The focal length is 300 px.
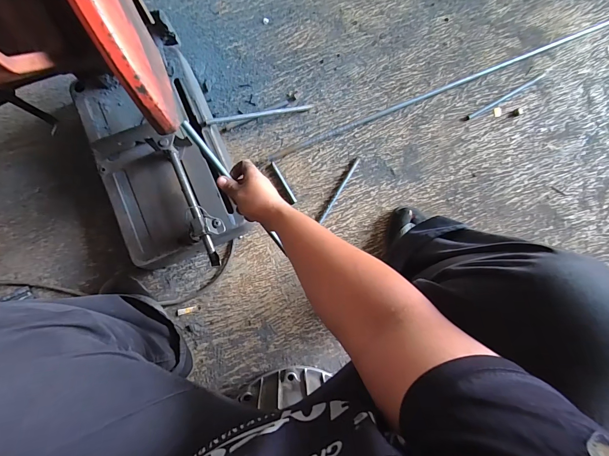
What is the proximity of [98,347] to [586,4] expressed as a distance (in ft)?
4.379

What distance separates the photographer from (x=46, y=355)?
10.62 inches

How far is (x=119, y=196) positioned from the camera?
62.5cm

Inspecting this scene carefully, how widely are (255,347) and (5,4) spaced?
0.639 m

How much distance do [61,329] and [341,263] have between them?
0.286 m

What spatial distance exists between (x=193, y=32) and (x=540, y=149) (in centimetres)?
92.0

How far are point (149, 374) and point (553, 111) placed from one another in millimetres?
1037

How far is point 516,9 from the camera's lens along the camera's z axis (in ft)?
2.645

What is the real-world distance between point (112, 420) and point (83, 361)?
0.063 m

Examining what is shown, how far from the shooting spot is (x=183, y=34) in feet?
2.488

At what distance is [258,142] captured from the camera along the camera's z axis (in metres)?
0.727

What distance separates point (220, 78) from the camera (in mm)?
743

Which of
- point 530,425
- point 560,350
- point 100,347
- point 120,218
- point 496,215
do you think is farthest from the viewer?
point 496,215

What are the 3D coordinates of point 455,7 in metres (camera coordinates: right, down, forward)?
(0.399, -0.584, 0.799)

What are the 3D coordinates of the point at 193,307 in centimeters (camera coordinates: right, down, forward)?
(-24.4, 17.6, 66.5)

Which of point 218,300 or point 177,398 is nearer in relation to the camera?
point 177,398

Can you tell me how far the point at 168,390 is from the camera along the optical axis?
34.3 cm

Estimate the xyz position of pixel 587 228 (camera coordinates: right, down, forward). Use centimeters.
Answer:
(69.0, 0.1, 73.7)

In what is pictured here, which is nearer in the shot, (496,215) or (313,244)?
(313,244)

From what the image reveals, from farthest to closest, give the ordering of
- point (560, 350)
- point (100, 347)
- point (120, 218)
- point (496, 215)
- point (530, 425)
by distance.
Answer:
point (496, 215)
point (120, 218)
point (100, 347)
point (560, 350)
point (530, 425)

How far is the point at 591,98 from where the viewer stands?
795 mm

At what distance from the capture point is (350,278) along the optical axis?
312 millimetres

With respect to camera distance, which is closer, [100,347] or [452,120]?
[100,347]
